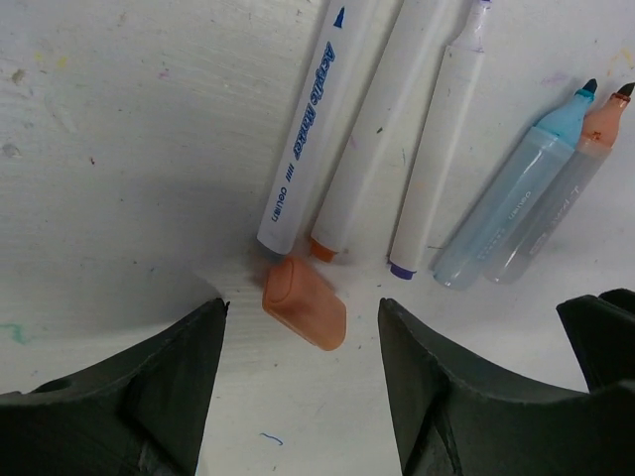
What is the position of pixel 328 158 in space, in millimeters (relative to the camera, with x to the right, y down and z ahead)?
(2, -28, 129)

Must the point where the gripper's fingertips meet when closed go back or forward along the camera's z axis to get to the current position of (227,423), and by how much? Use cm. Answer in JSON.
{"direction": "forward", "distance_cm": 4.8}

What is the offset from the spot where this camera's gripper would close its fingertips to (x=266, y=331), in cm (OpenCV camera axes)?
(-1.7, 1.5, 2.0)

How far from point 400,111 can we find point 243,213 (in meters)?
0.06

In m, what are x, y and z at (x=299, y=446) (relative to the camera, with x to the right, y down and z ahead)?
(-0.015, 0.128, 0.239)

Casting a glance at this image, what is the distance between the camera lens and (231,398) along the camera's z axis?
185mm

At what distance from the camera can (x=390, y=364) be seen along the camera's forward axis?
126 millimetres

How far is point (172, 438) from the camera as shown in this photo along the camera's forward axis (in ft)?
0.31

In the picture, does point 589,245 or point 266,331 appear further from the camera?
point 589,245

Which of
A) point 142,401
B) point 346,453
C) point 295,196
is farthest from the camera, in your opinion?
point 346,453

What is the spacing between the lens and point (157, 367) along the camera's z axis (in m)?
0.09

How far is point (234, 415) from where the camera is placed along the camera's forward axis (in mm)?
194

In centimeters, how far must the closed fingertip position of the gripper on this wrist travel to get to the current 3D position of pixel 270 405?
8.3

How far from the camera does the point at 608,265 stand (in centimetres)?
26.3

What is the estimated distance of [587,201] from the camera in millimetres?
209

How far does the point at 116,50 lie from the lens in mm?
93

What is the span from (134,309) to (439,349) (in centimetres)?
10.4

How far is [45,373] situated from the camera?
5.38 inches

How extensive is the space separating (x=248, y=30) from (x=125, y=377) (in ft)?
0.29

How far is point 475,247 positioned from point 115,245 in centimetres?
14.3

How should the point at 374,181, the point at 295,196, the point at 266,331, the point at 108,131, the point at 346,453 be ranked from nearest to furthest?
the point at 108,131, the point at 295,196, the point at 374,181, the point at 266,331, the point at 346,453

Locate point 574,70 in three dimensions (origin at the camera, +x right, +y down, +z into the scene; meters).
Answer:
(0.100, -0.068, 0.152)

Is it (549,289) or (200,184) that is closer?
(200,184)

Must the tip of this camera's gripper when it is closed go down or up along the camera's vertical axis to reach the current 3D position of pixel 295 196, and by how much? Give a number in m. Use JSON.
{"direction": "up", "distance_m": 0.039}

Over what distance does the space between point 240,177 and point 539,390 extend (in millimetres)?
98

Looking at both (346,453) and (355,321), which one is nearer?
(355,321)

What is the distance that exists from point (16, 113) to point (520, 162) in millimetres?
169
